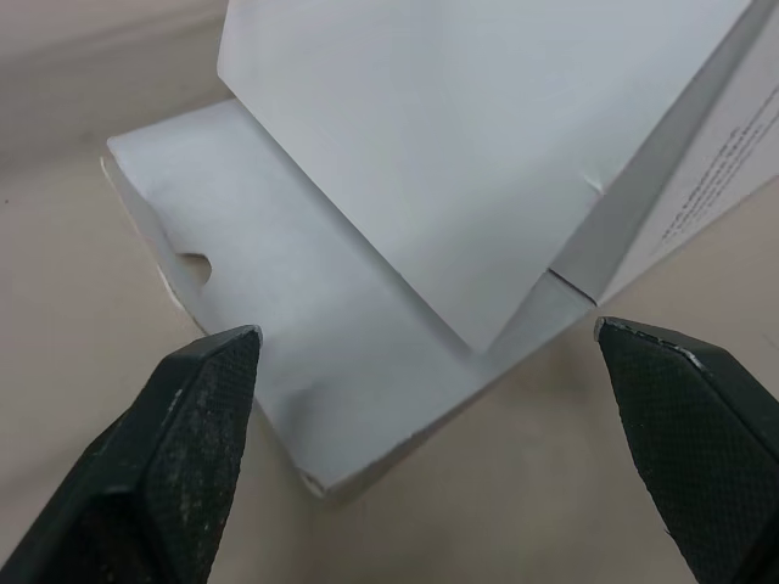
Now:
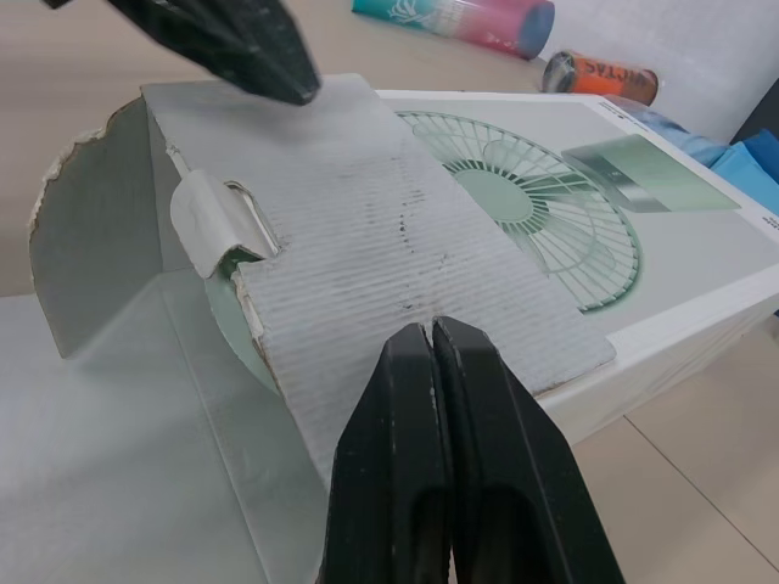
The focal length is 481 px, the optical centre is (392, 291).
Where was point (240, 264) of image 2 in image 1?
moved
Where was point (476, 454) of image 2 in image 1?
on the gripper
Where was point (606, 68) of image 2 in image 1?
out of view
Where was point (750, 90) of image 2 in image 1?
out of view
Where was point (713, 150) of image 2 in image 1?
out of view
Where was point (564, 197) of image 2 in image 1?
out of view
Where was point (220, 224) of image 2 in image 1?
moved
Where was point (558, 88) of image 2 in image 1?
out of view
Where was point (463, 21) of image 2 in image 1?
out of view
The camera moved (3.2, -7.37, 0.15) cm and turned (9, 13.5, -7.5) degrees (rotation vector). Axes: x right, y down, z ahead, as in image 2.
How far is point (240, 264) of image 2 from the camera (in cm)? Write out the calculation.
Same point in image 1: it moved, so can't triangulate
Estimated depth: about 11.1 cm
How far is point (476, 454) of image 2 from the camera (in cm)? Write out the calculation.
Same point in image 1: it moves with the camera, so can't triangulate
Estimated depth: about 6.2 cm
